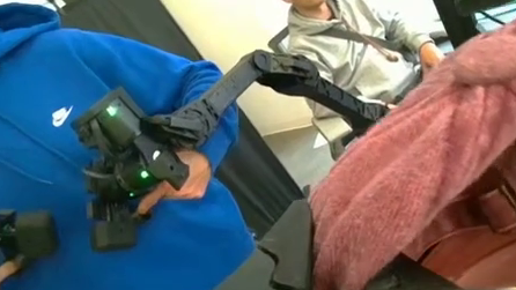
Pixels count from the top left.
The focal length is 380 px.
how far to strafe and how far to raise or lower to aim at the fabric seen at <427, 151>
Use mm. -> right by 22 millimeters and up by 27 millimeters
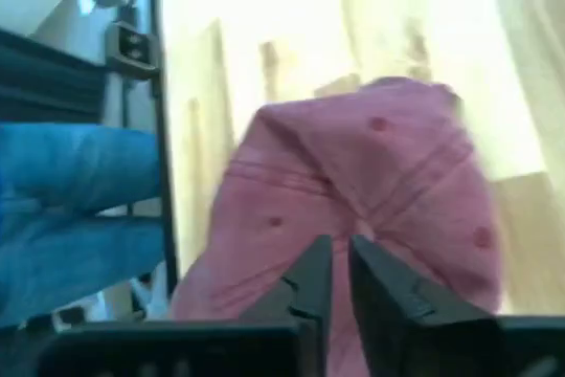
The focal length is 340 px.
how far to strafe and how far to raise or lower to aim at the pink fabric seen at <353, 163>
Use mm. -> right by 12 millimeters and up by 4 millimeters
